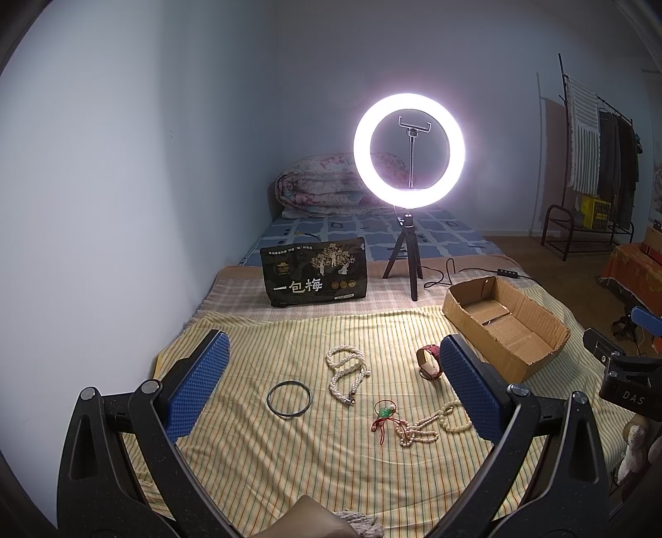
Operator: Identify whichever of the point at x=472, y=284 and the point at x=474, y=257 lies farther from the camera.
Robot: The point at x=474, y=257 is further away.
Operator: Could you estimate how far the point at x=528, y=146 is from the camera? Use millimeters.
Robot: Somewhere near 1538 millimetres.
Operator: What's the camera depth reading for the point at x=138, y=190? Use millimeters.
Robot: I'd say 373 millimetres.
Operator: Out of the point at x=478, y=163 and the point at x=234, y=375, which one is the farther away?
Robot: That's the point at x=478, y=163.
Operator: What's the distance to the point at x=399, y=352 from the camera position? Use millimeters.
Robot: About 438 millimetres.
